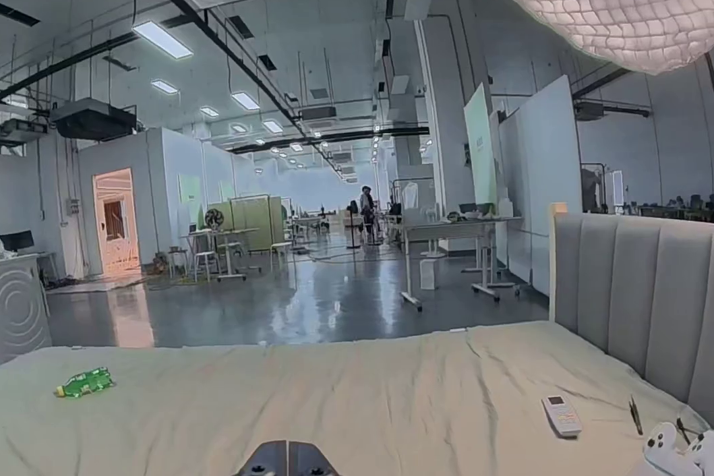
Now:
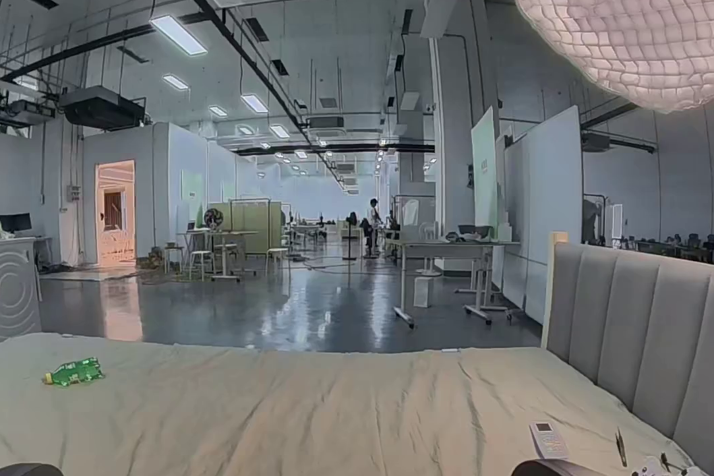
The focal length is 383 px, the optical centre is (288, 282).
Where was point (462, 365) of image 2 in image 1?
[471, 344]
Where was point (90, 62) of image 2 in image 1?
[77, 75]
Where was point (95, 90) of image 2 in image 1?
[85, 102]
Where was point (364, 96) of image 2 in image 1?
[354, 84]
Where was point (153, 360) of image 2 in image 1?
[162, 364]
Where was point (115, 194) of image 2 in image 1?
[115, 203]
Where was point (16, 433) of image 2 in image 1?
[32, 447]
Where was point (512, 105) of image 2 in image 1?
[503, 80]
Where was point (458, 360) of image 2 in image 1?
[466, 339]
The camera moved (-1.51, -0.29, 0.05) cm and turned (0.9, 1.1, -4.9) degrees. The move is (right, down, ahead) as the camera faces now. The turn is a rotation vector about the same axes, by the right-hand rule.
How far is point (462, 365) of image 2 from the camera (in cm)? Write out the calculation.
In image 1: (471, 344)
Lens distortion: too large to triangulate
Estimated depth ~ 100.4 cm
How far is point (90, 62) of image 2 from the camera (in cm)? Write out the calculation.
In image 1: (77, 75)
Lens distortion: too large to triangulate
Estimated depth ~ 646.2 cm
